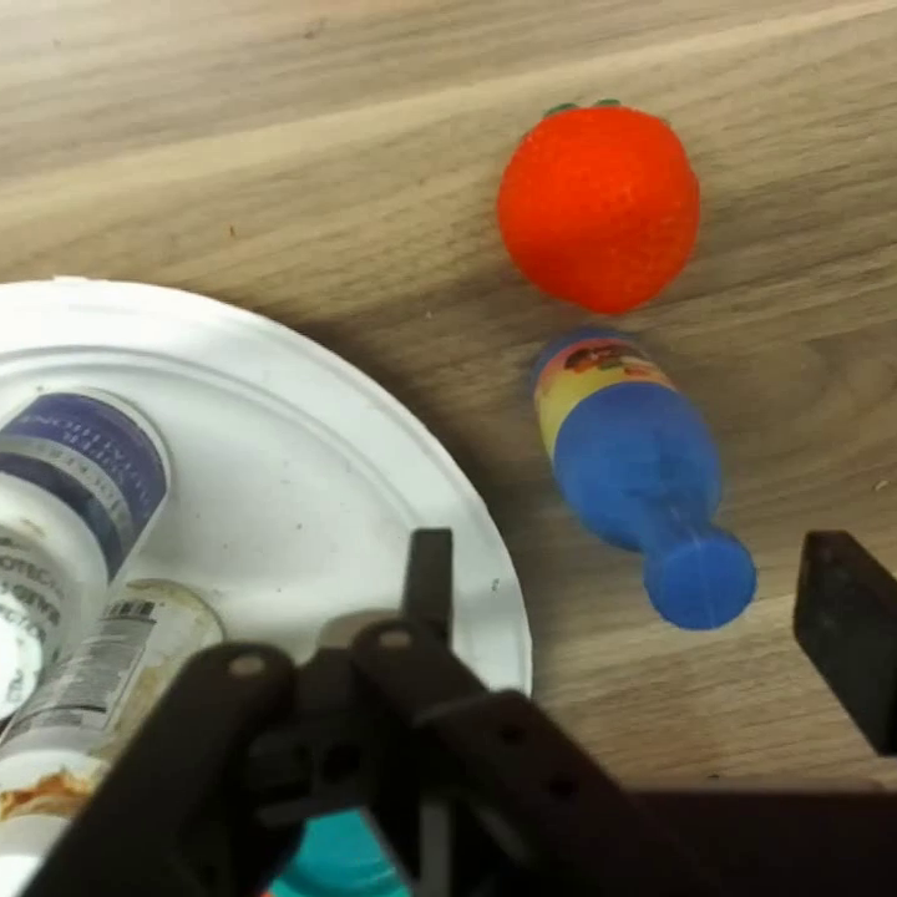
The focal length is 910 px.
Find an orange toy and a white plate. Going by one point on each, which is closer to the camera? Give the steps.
Orange toy: at (598, 211), depth ≈ 18.7 cm
White plate: at (285, 449), depth ≈ 24.4 cm
Comparison: 18.7 < 24.4
Closer to the camera: orange toy
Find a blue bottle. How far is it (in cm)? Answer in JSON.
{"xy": [642, 462], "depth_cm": 16.8}
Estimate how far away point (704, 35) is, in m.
0.21
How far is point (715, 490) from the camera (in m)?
0.17
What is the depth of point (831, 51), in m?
0.22
